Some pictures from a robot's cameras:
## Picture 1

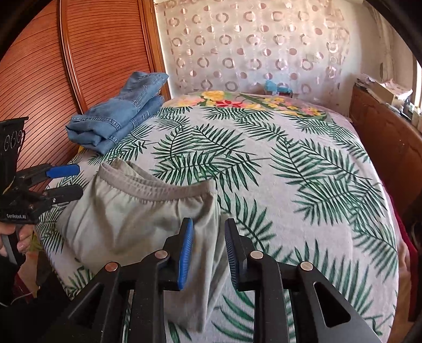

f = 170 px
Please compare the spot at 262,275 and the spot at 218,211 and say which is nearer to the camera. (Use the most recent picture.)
The spot at 262,275.
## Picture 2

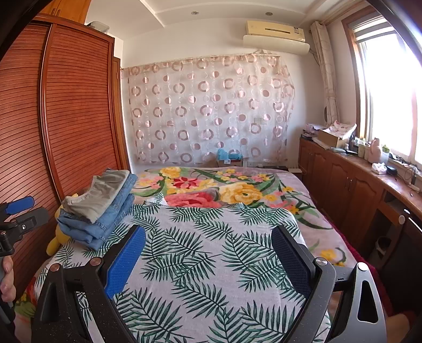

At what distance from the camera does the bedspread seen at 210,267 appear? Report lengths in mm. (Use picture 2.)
302 mm.
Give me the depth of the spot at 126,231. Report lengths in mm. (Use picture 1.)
149 mm.
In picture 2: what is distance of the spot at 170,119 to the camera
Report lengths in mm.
2064 mm.
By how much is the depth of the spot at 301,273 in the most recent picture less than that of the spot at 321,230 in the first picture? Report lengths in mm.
86 mm.
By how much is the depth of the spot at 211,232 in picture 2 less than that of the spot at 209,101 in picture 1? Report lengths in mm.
735 mm.
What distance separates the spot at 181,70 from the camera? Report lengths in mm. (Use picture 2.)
1841 mm.
